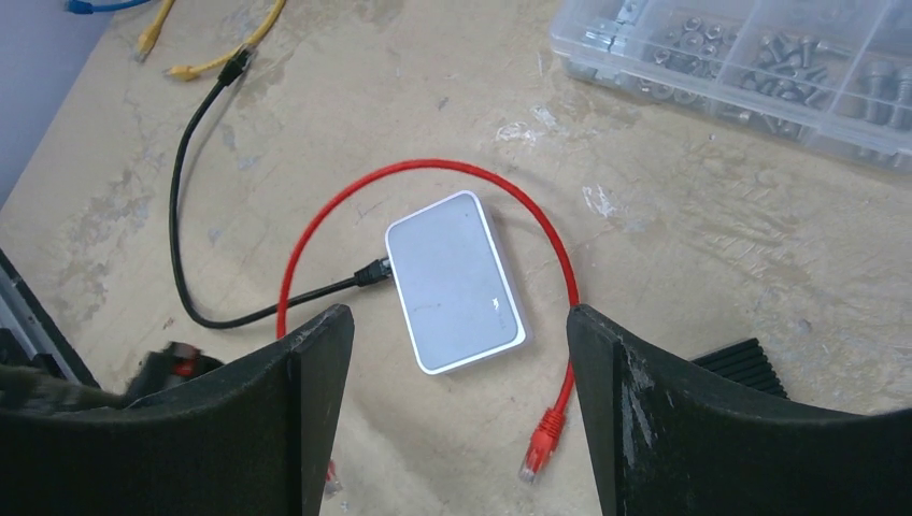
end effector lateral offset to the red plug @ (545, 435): right by 4.8 cm
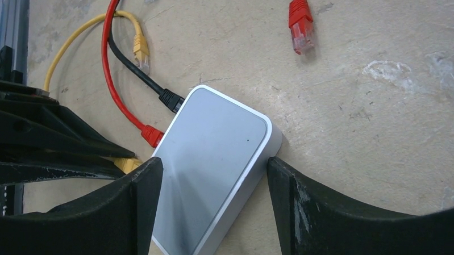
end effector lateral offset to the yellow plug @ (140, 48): left by 7.3 cm
